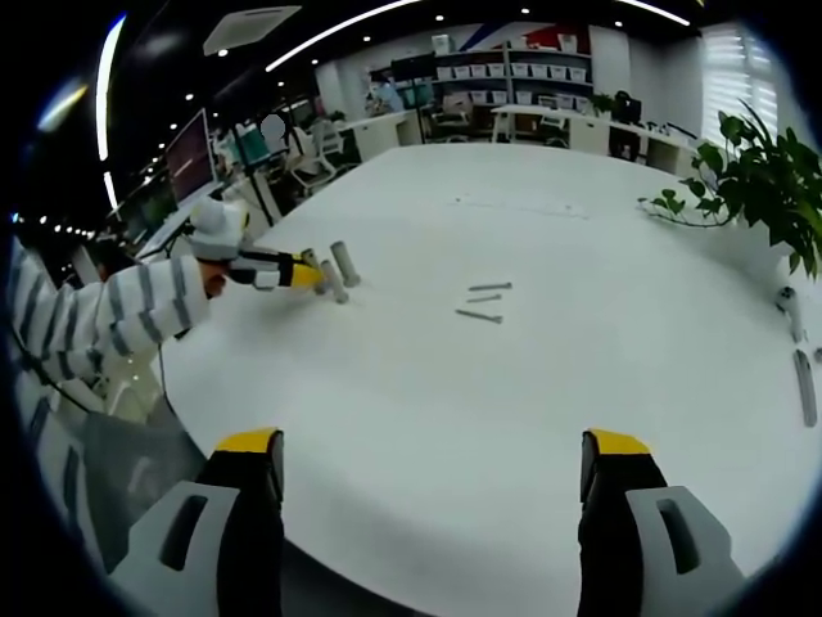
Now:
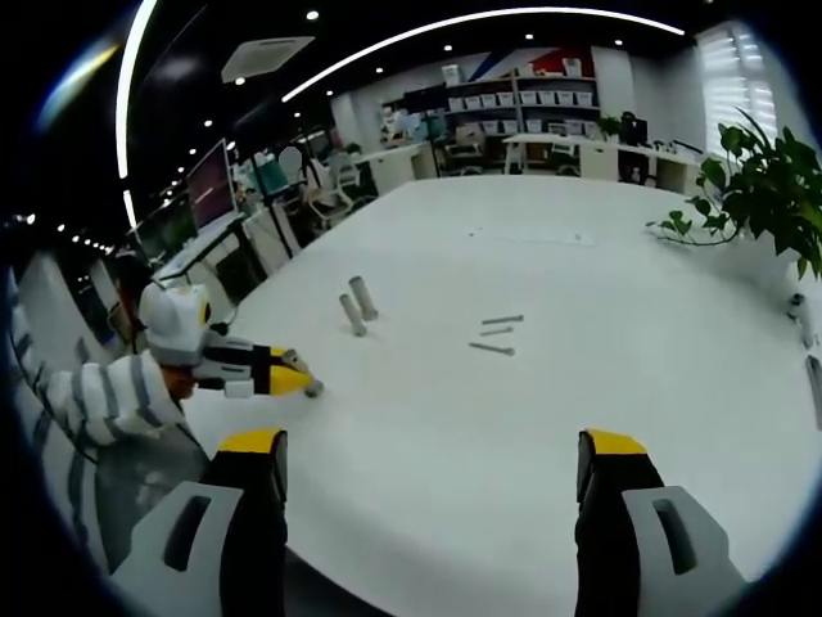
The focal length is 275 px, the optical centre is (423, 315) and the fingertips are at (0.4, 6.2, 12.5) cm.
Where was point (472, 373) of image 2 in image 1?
[456, 341]
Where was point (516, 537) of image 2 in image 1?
[508, 518]
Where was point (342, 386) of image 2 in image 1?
[322, 350]
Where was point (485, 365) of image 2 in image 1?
[471, 333]
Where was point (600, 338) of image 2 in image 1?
[590, 311]
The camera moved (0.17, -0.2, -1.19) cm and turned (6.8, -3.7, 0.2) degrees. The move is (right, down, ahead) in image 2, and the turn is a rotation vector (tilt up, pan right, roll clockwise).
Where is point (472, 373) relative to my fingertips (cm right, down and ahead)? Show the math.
Same point in image 1: (456, 341)
Lens distortion: small
Corrected for the turn = (456, 341) rotated by (-6.8, 3.7, -0.2) degrees = (475, 375)
Shift in x = 475 − 472 = 3 px, too small to triangulate
Estimated depth ≈ 28.4 cm
Right of the camera ≈ 5.1 cm
Down from the camera ≈ 6.2 cm
From the fingertips = (right, down, depth) − fingertips = (5.1, 6.2, 28.4) − (0.4, 6.2, 12.5) = (4.7, 0.0, 15.9) cm
If I closed now, would that point be between the fingertips? no
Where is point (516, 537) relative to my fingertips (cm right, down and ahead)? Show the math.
Same point in image 1: (508, 518)
Lens distortion: too large to triangulate
Estimated depth ≈ 14.7 cm
Right of the camera ≈ 7.0 cm
Down from the camera ≈ 16.8 cm
From the fingertips = (right, down, depth) − fingertips = (7.0, 16.8, 14.7) − (0.4, 6.2, 12.5) = (6.6, 10.6, 2.2) cm
If I closed now, would that point be between the fingertips? no
